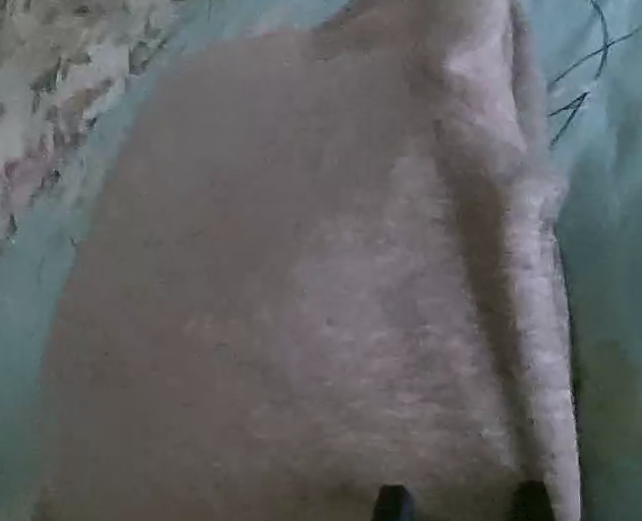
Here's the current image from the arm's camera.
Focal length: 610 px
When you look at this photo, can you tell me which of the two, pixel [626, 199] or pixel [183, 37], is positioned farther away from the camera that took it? Pixel [183, 37], I'd say.
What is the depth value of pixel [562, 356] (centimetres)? About 12.1 cm.
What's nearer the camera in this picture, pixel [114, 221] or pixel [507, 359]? Pixel [507, 359] is nearer the lens.
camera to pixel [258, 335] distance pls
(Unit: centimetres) Roughly 16.7 cm from the viewpoint.
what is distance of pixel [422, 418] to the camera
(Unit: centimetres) 12.7 cm from the camera.
